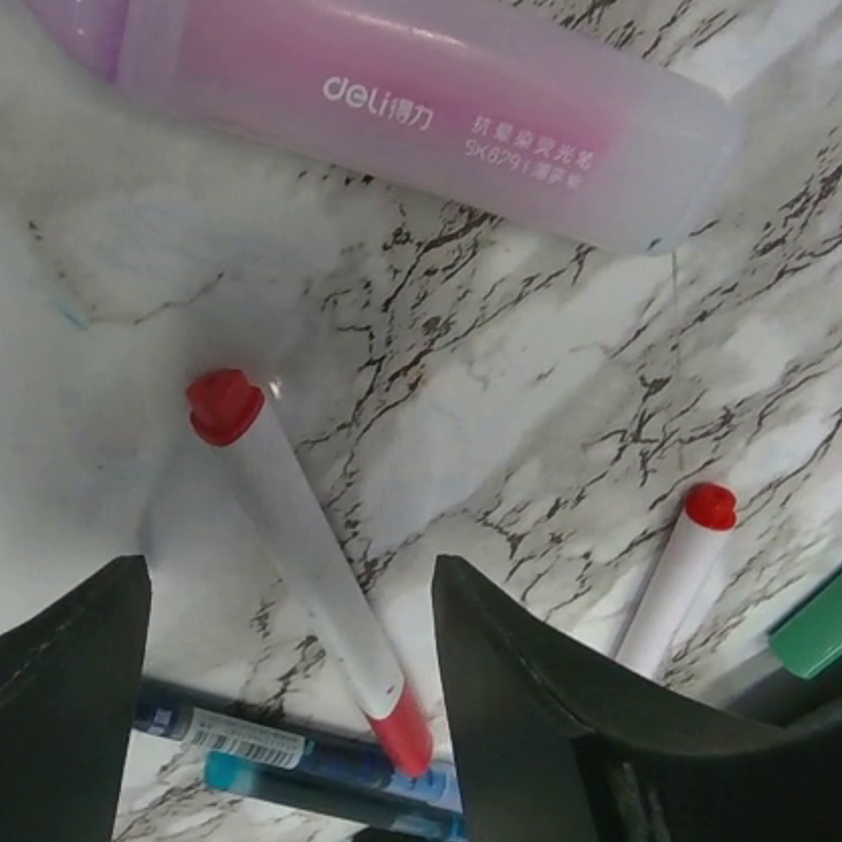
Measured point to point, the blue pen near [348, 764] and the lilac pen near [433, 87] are 159 mm apart.
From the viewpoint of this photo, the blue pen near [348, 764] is 198 mm away.
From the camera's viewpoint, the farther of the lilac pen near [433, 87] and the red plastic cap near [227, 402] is the red plastic cap.
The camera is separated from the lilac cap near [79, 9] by 85 mm.
